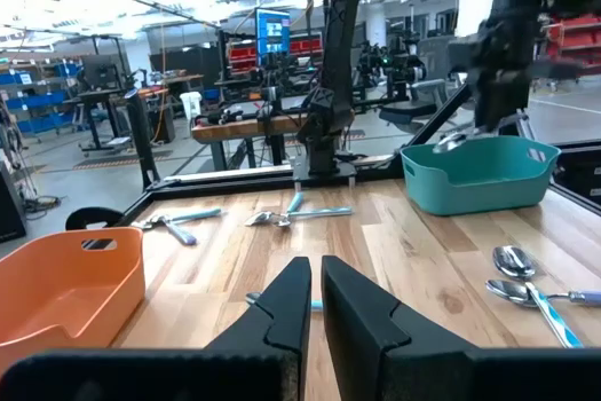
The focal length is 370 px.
the light blue handle near (569, 339) lateral position vs fingertips: 22 centimetres to the right.
gripper advance to level with the light blue handle near (569, 339): 15 centimetres.
